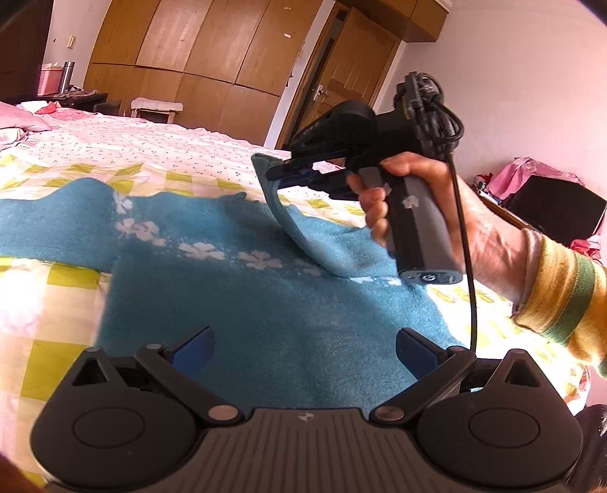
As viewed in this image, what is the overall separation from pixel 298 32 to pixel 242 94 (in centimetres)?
73.0

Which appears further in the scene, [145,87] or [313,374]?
[145,87]

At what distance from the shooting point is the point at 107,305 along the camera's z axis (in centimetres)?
18.7

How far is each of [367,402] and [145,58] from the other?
242.5 cm

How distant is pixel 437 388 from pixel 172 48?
7.929 feet

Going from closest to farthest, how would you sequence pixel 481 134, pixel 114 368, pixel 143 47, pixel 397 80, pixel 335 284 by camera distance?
1. pixel 114 368
2. pixel 335 284
3. pixel 143 47
4. pixel 481 134
5. pixel 397 80

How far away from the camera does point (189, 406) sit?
6.1cm

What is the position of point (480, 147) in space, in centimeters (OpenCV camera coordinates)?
(138.0, -92.5, 178.4)

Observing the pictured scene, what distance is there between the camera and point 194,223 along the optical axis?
1.152 feet

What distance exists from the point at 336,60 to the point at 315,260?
280.6cm

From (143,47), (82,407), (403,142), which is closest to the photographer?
(82,407)

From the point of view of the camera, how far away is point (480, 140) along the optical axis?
1.779 meters

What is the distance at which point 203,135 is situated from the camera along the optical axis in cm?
101.0

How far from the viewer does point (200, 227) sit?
13.82 inches

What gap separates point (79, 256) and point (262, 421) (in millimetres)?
263

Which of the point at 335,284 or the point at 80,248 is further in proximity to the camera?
the point at 335,284

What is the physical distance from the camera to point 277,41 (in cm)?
173.6

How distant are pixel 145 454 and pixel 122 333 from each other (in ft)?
0.556

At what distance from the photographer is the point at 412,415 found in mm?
58

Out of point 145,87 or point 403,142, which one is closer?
point 403,142

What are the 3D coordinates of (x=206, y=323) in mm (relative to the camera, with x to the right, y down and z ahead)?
(-82, 49, 222)

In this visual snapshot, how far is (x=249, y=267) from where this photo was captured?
1.057 ft

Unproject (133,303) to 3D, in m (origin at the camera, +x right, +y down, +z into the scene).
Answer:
(-0.140, 0.032, 0.199)
